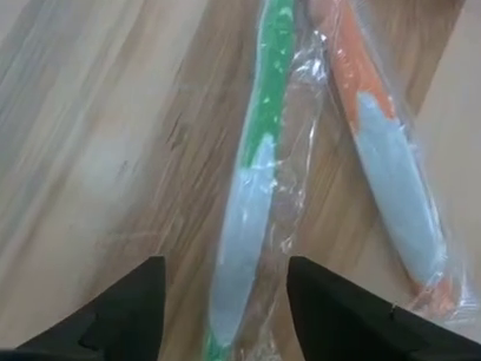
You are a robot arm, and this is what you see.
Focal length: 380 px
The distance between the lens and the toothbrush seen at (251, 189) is 11.1 centimetres.
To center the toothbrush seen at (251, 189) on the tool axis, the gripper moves 0.5 centimetres to the right and 2.2 centimetres up.
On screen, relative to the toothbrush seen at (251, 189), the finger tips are lower.
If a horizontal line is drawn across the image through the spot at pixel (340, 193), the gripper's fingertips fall below it.
